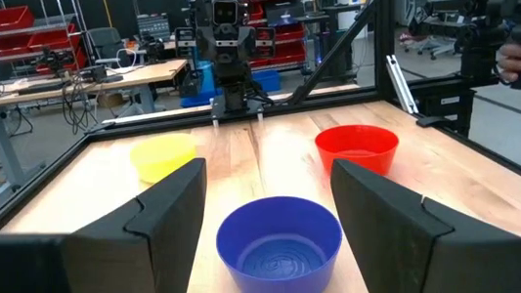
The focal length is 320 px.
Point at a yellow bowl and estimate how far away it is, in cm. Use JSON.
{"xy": [171, 147], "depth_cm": 59.1}
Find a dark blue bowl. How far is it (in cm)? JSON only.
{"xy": [280, 234], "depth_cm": 35.4}
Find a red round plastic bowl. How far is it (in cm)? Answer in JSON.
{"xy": [360, 143], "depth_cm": 51.7}
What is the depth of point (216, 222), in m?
0.40
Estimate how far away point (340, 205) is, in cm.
9.8
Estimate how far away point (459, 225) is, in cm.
6.1
